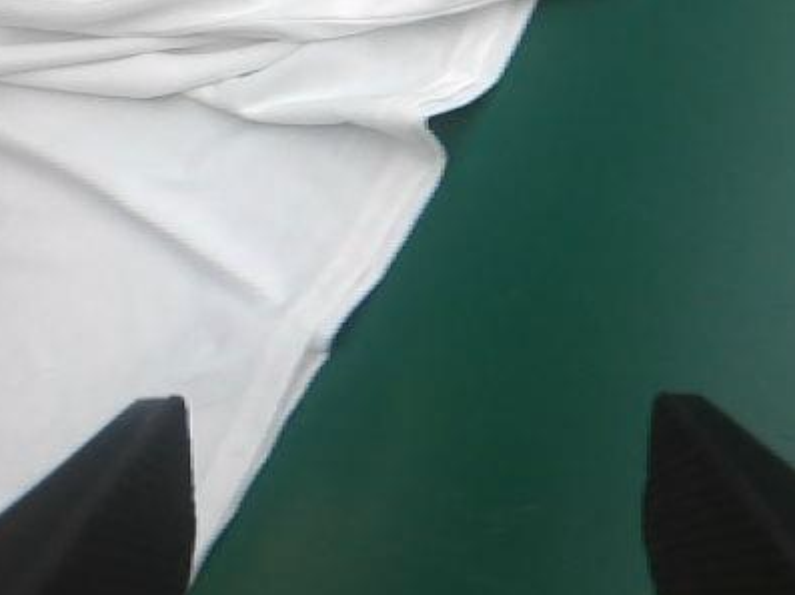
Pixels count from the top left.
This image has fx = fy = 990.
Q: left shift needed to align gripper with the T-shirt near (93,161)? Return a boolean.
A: True
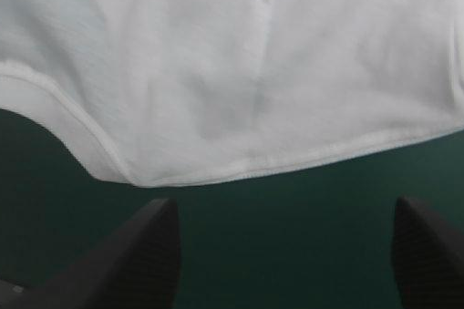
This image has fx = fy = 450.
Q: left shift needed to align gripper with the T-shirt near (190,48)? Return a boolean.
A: True
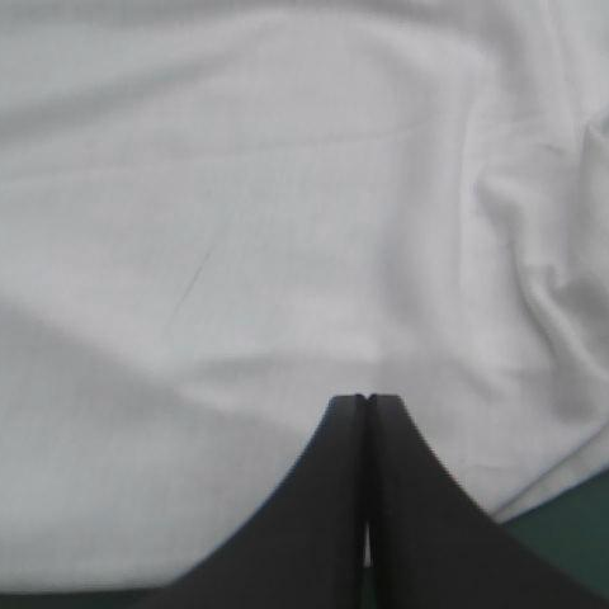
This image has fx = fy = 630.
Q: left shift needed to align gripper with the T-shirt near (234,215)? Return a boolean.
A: True
